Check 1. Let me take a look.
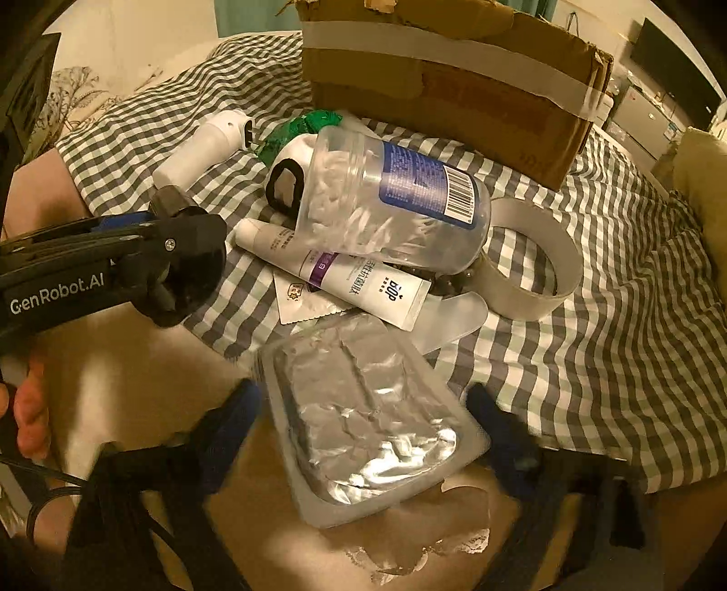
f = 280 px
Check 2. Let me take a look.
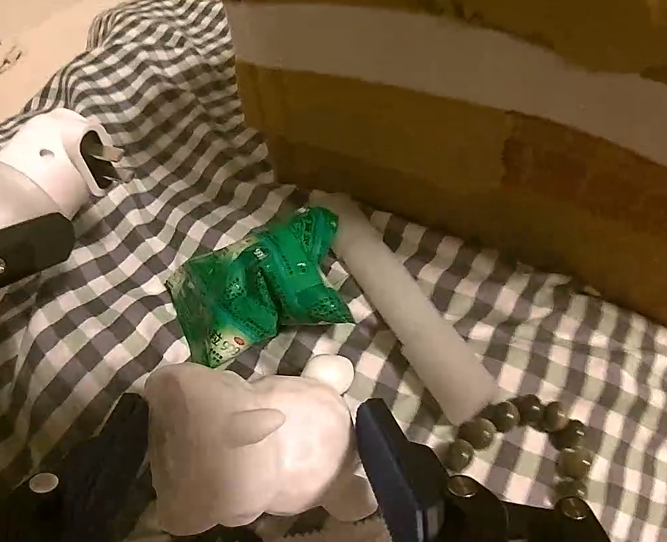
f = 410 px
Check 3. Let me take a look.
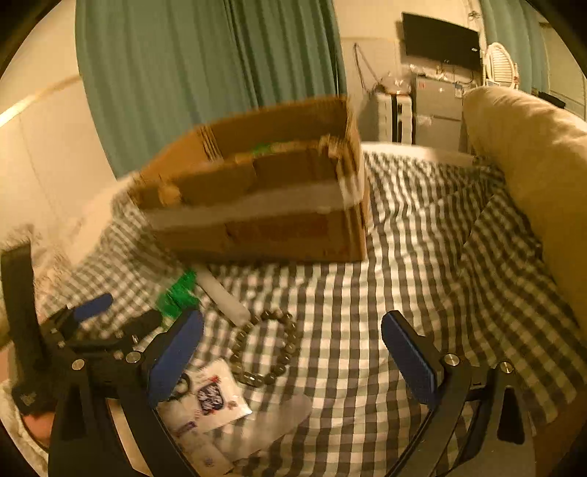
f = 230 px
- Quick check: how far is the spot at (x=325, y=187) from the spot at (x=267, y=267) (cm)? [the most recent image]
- 12.8 centimeters
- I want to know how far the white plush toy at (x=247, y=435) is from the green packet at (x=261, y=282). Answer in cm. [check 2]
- 7.1 centimeters
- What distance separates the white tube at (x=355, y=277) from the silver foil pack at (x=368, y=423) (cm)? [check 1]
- 7.4 centimeters
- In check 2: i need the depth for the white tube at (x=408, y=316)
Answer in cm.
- 16.2 centimeters
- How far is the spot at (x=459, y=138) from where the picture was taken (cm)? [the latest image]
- 124.8 centimeters
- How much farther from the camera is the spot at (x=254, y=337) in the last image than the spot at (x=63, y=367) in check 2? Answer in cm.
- 8.0 centimeters
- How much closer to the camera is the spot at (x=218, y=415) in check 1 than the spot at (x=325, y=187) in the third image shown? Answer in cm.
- 10.7 centimeters
